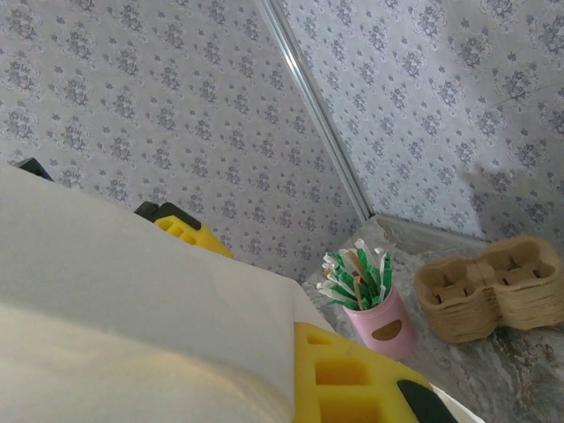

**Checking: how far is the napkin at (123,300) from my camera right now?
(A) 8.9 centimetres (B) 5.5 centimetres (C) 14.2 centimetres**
B

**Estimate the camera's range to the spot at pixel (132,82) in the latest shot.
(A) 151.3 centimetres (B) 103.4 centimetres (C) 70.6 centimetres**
C

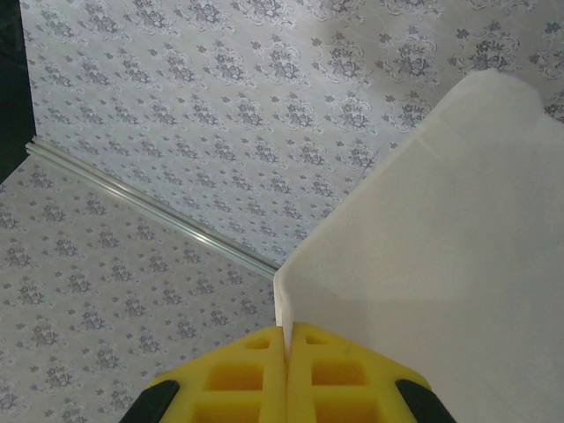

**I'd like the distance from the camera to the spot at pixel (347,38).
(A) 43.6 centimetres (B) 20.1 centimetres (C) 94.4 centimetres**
A

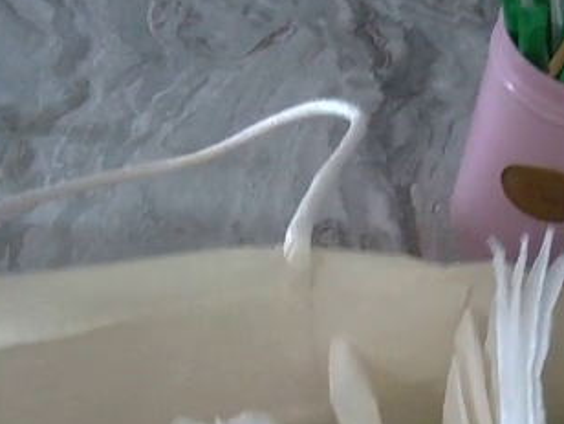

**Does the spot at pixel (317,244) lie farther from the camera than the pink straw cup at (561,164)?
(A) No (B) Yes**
B

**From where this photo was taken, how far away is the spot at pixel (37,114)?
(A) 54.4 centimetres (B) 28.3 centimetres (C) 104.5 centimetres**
A

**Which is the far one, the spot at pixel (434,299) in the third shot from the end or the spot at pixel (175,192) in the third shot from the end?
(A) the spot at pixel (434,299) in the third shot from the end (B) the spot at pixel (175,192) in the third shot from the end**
B

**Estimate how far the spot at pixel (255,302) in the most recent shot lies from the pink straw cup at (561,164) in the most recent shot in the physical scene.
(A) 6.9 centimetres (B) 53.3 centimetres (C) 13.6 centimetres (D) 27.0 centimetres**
D

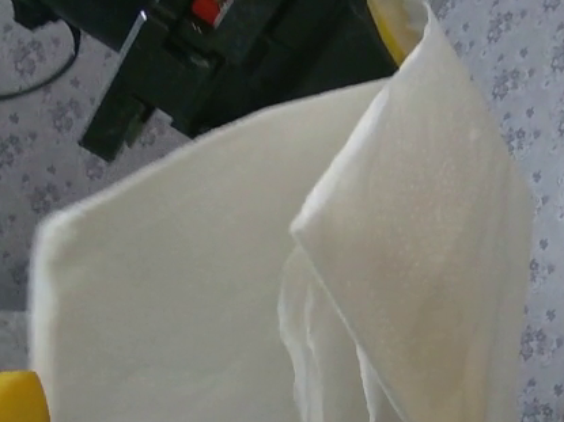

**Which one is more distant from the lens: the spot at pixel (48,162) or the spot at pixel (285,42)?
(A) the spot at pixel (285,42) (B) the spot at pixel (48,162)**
B

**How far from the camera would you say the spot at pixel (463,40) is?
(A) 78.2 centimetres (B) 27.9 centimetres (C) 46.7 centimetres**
A

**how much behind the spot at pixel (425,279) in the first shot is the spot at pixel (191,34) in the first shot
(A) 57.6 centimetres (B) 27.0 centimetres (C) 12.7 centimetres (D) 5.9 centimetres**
C

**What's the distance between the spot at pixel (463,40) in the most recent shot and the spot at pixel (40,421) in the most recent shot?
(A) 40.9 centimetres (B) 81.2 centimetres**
B

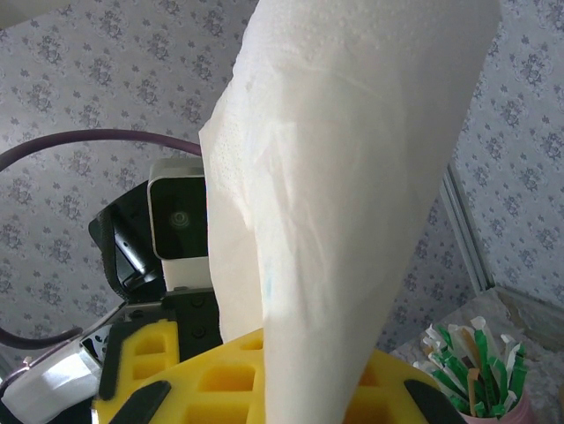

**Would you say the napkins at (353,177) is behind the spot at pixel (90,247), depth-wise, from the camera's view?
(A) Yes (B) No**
B

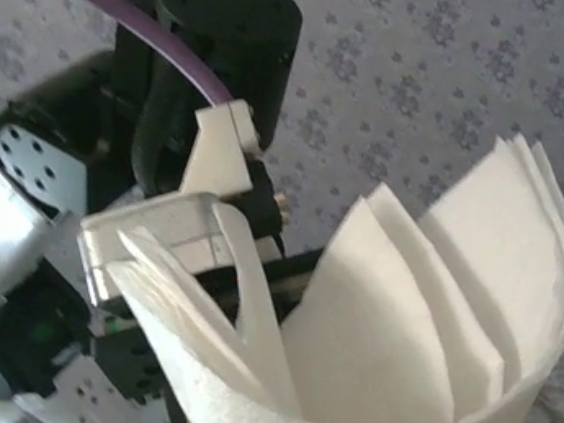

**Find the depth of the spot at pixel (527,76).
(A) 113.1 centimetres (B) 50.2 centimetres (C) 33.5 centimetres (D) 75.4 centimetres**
D

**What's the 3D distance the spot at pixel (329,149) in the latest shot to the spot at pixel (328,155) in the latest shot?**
0.9 centimetres

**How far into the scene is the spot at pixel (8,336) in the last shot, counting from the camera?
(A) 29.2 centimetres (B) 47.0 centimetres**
B

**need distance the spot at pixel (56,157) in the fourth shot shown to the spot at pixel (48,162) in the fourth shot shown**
1.3 centimetres

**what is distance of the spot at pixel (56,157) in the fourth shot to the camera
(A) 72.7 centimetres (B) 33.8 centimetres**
A

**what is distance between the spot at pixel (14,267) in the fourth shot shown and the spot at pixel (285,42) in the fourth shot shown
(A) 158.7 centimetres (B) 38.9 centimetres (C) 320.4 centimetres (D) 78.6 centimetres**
D

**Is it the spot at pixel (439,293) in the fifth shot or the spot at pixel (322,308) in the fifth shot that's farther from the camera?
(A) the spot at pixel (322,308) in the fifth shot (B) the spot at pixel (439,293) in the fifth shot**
B

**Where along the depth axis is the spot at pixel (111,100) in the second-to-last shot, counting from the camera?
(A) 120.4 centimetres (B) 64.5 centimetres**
B

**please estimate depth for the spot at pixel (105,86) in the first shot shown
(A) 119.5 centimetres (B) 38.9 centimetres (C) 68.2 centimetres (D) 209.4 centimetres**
C

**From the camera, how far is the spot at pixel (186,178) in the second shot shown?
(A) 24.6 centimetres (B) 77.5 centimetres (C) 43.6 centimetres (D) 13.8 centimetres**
B

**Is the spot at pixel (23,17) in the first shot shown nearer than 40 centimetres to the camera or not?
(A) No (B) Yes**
A

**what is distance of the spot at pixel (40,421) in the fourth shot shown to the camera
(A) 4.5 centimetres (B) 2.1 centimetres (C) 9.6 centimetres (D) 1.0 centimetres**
C

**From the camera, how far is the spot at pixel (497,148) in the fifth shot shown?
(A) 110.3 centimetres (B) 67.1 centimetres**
B

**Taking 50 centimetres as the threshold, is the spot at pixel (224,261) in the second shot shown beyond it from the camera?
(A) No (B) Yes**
B

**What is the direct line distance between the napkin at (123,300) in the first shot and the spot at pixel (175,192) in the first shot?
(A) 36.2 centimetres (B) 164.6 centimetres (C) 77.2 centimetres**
C

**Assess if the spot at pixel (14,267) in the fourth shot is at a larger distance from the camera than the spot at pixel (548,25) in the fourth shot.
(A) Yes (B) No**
A

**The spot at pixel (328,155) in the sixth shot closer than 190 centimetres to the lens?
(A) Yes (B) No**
A

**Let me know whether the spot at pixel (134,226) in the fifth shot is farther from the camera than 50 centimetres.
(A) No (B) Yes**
A

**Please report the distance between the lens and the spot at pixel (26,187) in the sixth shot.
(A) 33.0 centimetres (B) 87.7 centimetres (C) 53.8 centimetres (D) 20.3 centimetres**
A

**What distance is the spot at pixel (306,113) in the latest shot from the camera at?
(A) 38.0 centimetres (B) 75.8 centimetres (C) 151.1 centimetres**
B

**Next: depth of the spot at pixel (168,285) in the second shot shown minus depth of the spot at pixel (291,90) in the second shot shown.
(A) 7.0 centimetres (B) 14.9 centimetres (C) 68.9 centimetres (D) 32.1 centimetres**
D

